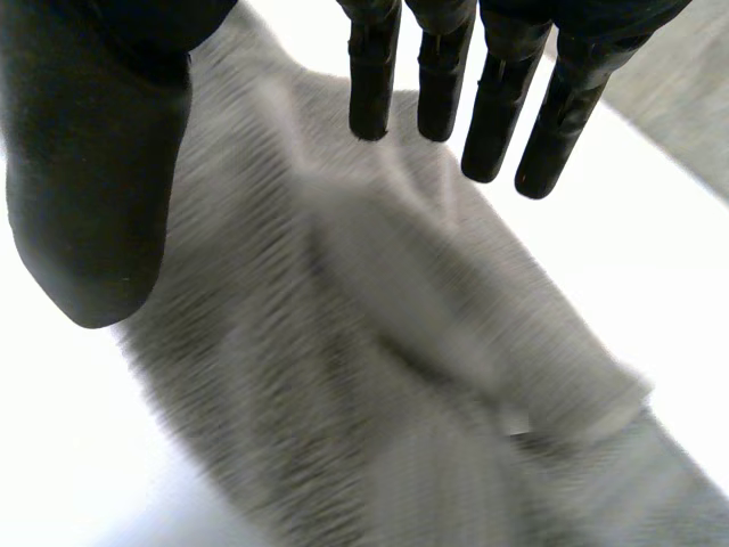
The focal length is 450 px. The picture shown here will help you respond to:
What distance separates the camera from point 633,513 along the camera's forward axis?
19.5cm

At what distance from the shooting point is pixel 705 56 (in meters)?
0.531

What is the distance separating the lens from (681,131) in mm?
563

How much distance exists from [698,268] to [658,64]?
11.85 inches

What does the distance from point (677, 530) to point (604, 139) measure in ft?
1.488

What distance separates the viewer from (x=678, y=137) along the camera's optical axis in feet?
1.863

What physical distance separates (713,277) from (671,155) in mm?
224

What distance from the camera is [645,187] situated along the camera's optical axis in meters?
0.487

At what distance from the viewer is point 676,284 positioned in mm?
406

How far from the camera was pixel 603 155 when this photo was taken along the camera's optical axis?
0.500m

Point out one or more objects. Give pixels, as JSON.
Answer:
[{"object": "towel", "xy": [376, 377]}]

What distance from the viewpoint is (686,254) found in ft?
1.425

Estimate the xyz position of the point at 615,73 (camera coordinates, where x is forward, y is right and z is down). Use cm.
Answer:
(60.6, 34.8, -26.8)

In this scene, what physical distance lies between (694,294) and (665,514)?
28.0 cm

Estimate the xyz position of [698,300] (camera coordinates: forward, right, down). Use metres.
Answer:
(0.403, 0.307, 0.028)
